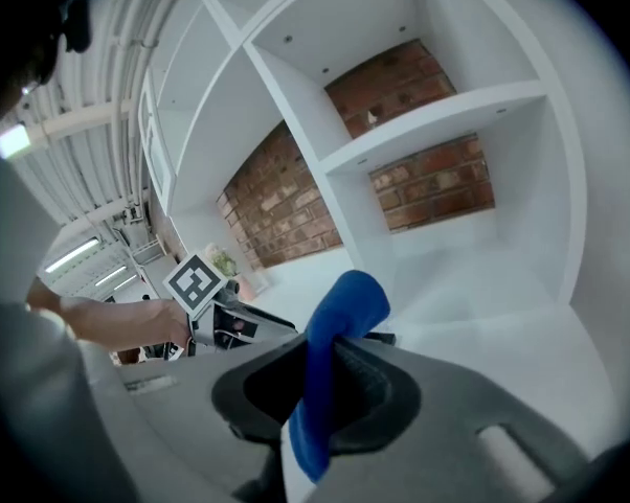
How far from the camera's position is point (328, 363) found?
0.294ft

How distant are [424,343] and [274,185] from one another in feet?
2.148

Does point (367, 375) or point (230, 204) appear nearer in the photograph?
point (367, 375)

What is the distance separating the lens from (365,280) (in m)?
0.120

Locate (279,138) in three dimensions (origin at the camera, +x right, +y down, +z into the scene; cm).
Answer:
(-12.8, -40.5, 49.4)

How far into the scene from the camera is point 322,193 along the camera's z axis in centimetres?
17.9

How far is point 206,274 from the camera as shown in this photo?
0.176m

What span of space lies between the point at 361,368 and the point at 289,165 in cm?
60.1

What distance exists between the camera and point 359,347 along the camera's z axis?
0.078 m

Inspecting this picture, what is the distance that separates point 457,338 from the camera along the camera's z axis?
14.0 centimetres

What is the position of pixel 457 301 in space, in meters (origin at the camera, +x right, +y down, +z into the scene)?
(0.213, 0.076, 0.182)

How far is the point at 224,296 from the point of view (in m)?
0.195

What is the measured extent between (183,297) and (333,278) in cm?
41.2

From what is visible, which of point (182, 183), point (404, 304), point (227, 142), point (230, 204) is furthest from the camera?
point (230, 204)

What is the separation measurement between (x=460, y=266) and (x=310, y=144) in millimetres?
331

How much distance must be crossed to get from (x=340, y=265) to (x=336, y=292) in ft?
1.292

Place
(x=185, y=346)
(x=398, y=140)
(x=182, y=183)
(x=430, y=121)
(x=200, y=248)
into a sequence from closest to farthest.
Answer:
1. (x=430, y=121)
2. (x=398, y=140)
3. (x=185, y=346)
4. (x=182, y=183)
5. (x=200, y=248)

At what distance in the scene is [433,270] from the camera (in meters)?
0.272

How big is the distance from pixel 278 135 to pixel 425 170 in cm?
49.1

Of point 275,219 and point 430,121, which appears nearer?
point 430,121

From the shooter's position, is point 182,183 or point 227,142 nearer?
point 227,142

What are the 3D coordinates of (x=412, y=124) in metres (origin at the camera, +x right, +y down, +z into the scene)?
(0.084, -0.110, 0.101)

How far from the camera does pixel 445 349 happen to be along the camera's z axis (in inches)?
5.47
